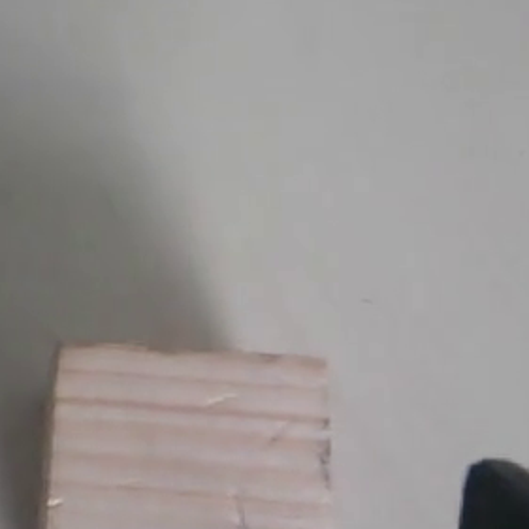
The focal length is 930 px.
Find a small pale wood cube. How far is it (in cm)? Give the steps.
Pixel: (189, 505)
Edge pixels: (44, 486), (330, 503)
Size in the image = sqrt((330 - 44)^2 + (503 - 486)^2) = 287 px
Physical size: about 5.0 cm
Depth = focal length * physical size / size in the image = 930 * 5.0 / 287 = 16.2 cm
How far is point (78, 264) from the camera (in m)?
0.221
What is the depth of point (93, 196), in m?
0.227
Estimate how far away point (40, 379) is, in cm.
21.2
